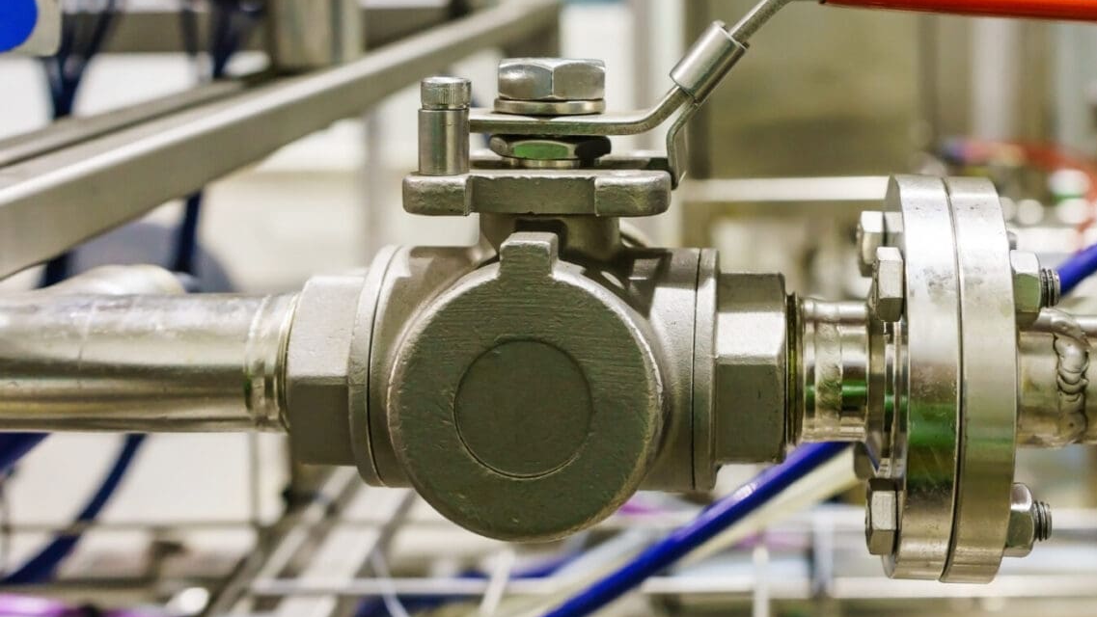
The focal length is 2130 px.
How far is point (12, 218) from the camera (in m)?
0.596
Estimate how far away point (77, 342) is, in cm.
58.1
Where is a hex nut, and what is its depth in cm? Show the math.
Location: (320, 369)
Opposite edges: (315, 463), (327, 276)
Size in the image = √((327 − 315)² + (463 − 276)²) = 187 px
Physical size ≈ 5.1 cm
Depth = focal length × physical size / size in the image = 2130 × 5.1 / 187 = 58.1 cm
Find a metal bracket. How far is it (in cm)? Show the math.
Location: (539, 192)
Opposite edges: (402, 192), (671, 192)
Size in the image = 671 − 402 = 269 px
Physical size ≈ 7.2 cm
Depth = focal length × physical size / size in the image = 2130 × 7.2 / 269 = 57.0 cm
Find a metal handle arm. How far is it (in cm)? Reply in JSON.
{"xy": [985, 0], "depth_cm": 58.8}
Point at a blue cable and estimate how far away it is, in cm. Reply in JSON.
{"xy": [615, 578], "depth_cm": 71.5}
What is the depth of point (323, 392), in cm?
57.6
